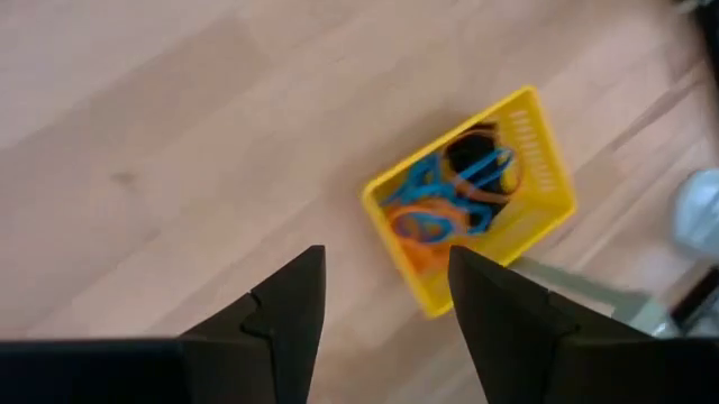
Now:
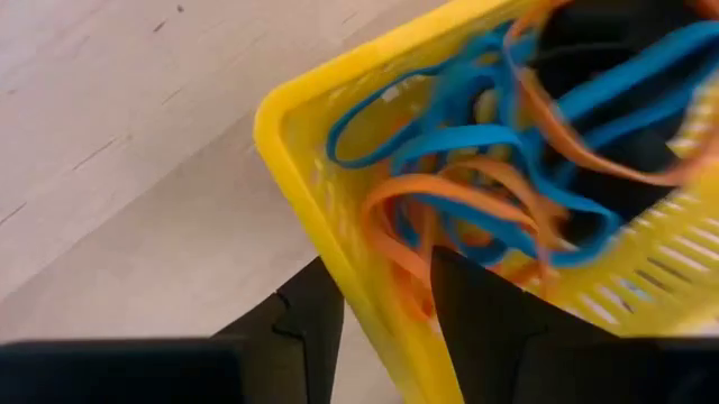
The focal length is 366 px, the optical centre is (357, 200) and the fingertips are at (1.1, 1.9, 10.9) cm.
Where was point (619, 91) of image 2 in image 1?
[478, 170]
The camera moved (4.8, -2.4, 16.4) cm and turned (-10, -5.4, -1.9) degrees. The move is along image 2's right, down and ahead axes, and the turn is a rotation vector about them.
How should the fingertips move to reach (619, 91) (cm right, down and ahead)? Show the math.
Same point in image 1: (478, 170)
Lens distortion: small
Corrected for the turn = (478, 170) rotated by (10, 5.4, 1.9) degrees = (524, 107)
Shift in x = 524 - 619 = -95 px
Pixels from centre = 524 - 357 = 167 px
Depth = (focal length * move right - pixels from centre * move ahead) / shift = (366 * 4.8 - 167 * 16.4) / (-95) = (1756.8 - 2738.8) / (-95) = -982 / (-95) = 10.3 cm
Right of the camera = (x - centre x) * depth / focal length = (619 - 357) * 10.3 / 366 = 7.4 cm
Down from the camera = (y - centre y) * depth / focal length = (91 - 200) * 10.3 / 366 = -3.1 cm
Offset = (right, down, depth) - fingertips = (7.4, -3.1, 10.3) - (1.1, 1.9, 10.9) = (6.3, -5.0, -0.6) cm
Is that point where the fingertips would close? no
